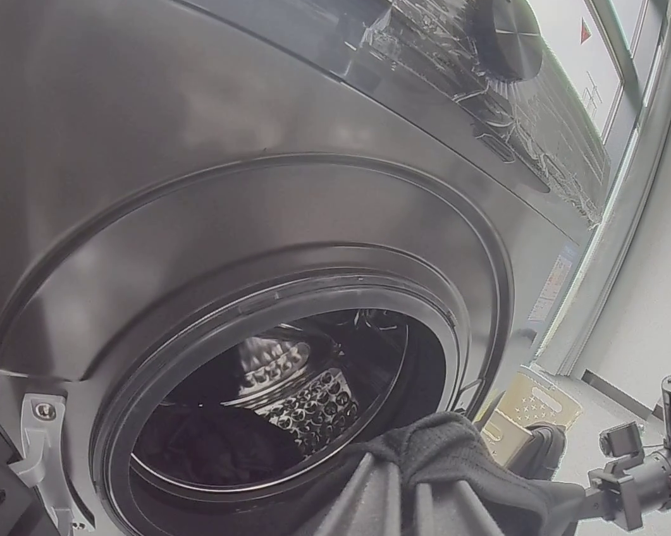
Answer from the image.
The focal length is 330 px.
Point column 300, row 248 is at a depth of 17.3 cm.
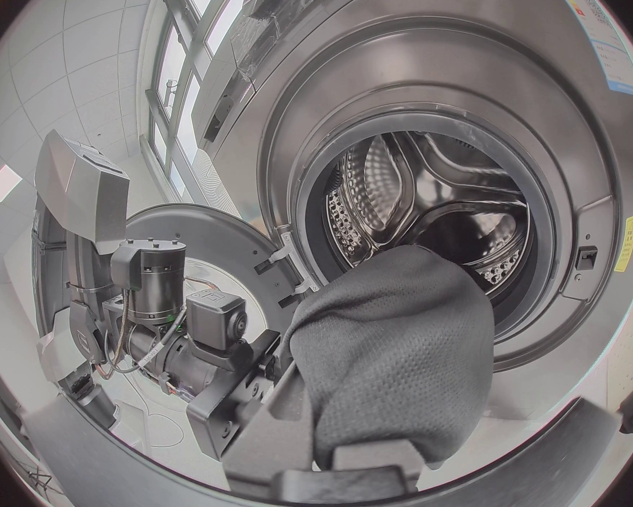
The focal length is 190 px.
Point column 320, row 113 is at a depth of 16.2 cm.
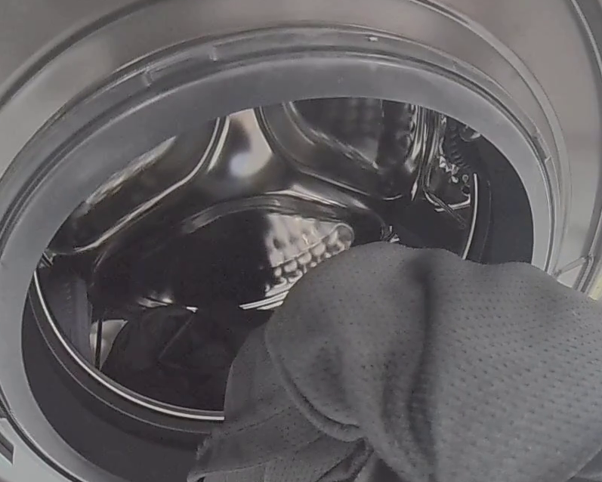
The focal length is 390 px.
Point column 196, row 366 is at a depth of 40.6 cm.
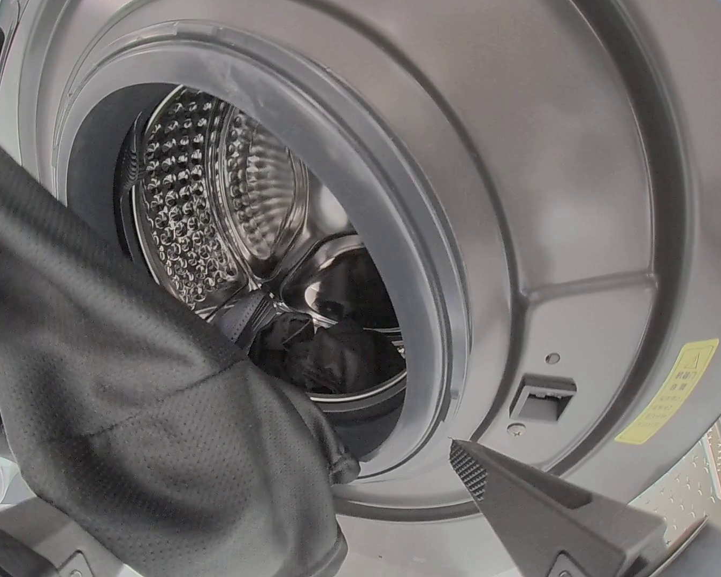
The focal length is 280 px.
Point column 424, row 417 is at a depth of 11.7 cm.
